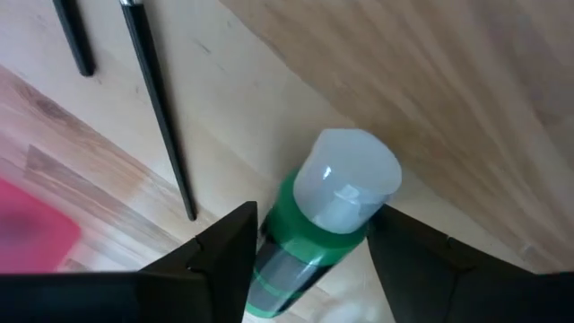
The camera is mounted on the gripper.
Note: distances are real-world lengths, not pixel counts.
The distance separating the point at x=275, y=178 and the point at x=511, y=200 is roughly nine centimetres.
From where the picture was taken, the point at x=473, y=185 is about ten centimetres away.
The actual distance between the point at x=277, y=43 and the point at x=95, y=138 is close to eleven centimetres.
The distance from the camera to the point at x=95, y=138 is fourteen centimetres.
